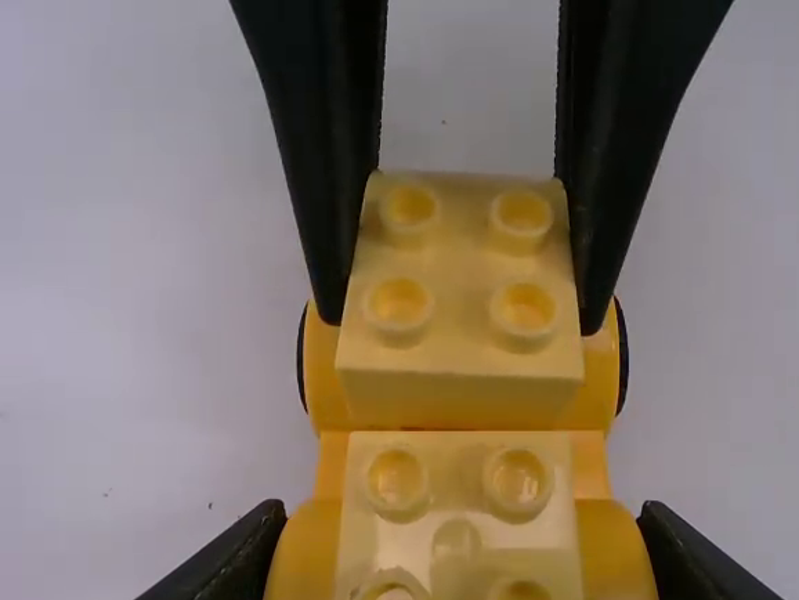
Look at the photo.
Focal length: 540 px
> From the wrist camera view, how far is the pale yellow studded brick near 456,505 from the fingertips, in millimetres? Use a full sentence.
The gap between the jaw tips and the pale yellow studded brick near 456,505 is about 24 mm.
